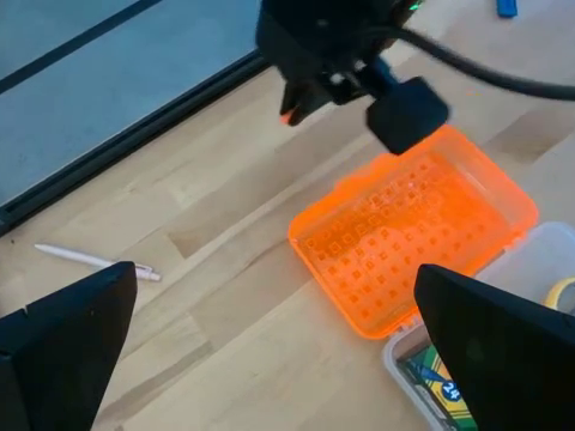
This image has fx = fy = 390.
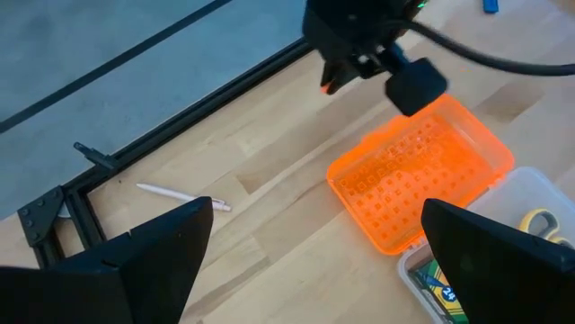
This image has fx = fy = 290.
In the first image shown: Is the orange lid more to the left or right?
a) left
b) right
b
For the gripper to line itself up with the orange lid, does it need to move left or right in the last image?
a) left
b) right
b
